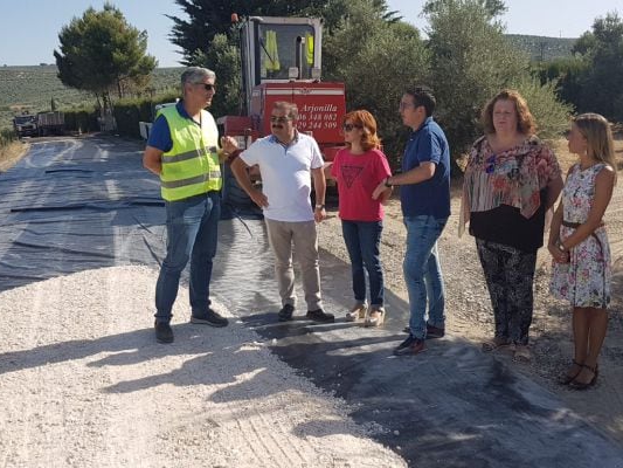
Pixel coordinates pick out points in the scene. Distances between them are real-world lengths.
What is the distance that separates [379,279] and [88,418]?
221 cm

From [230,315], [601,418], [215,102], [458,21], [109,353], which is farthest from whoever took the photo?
[215,102]

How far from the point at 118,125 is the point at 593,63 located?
29398 millimetres

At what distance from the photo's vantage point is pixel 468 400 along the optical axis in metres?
3.49

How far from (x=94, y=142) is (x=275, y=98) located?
26.3m

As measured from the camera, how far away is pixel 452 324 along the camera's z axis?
5.06 metres

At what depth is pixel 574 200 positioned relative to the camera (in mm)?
3728

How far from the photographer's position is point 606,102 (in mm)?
23551

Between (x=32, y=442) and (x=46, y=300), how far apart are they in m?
2.51

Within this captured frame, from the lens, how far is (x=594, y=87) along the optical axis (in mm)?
23909

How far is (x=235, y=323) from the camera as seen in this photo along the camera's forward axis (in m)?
4.84

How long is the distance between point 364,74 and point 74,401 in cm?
1150

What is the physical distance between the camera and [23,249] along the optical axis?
748 cm

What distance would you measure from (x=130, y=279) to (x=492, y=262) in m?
3.37

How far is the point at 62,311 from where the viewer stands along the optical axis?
16.6ft

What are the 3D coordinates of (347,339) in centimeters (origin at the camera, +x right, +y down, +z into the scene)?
(25, 72, 442)

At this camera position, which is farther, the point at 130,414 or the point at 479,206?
the point at 479,206

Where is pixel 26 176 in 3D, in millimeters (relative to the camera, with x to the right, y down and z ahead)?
(-6564, -1332, 14983)

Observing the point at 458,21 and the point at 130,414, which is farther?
the point at 458,21

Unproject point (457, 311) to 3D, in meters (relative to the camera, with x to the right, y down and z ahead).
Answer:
(1.22, 0.65, 5.46)

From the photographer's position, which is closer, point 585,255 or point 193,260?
point 585,255

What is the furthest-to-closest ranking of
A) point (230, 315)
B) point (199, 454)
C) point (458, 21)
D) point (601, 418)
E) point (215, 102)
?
point (215, 102) > point (458, 21) > point (230, 315) > point (601, 418) > point (199, 454)

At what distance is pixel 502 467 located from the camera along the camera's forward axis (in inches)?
112
